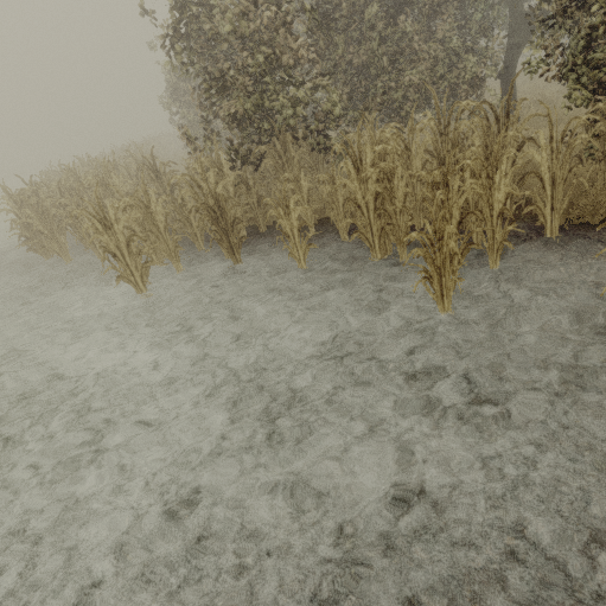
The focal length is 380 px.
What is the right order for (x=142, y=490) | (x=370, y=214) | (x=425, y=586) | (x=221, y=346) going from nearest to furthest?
(x=425, y=586)
(x=142, y=490)
(x=221, y=346)
(x=370, y=214)

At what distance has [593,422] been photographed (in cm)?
263

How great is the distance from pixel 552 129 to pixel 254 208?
539cm

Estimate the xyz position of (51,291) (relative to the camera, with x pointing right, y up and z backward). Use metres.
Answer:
(-5.17, 0.27, -8.33)

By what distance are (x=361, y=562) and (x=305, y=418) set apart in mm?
1271

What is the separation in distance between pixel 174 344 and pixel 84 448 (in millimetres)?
1562

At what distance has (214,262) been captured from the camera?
24.1 ft

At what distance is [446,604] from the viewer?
2.07 meters

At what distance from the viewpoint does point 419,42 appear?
825 centimetres

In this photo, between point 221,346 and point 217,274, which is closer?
point 221,346

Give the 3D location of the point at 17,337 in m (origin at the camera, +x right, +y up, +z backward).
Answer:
(-4.67, -0.54, -6.71)

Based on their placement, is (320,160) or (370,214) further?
(320,160)

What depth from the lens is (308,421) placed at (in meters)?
3.42

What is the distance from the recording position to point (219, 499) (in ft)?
9.96

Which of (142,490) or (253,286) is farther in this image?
(253,286)

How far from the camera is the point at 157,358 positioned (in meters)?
5.00

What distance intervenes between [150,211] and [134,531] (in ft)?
17.0

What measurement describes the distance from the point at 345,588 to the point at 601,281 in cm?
385

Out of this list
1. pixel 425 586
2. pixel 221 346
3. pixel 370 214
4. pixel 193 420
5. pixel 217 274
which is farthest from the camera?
pixel 217 274

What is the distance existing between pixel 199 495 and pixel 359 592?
1.43m

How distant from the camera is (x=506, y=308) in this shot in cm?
391

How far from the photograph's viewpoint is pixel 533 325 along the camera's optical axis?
3.60 metres

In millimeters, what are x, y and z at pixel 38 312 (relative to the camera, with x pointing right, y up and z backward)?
(-4839, -152, -7449)
